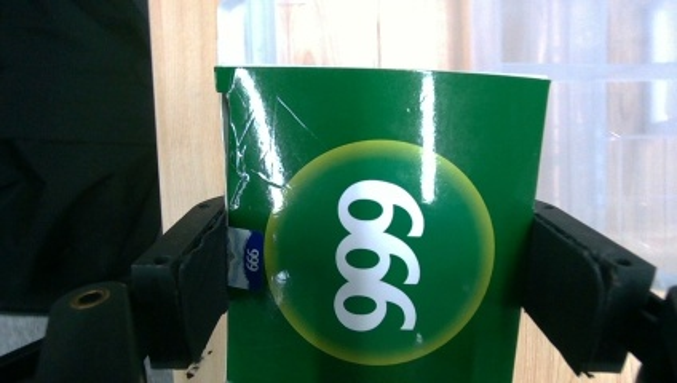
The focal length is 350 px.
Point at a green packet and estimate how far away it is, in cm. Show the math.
Location: (384, 155)
Opposite edges: (229, 225), (529, 225)
Apparent size = 529 - 229 = 300 px
Physical size ≈ 7.2 cm
Distance from the camera = focal length · physical size / apparent size = 350 · 7.2 / 300 = 8.4 cm
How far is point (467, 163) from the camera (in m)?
0.079
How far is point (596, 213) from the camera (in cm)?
31.1
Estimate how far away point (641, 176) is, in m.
0.313
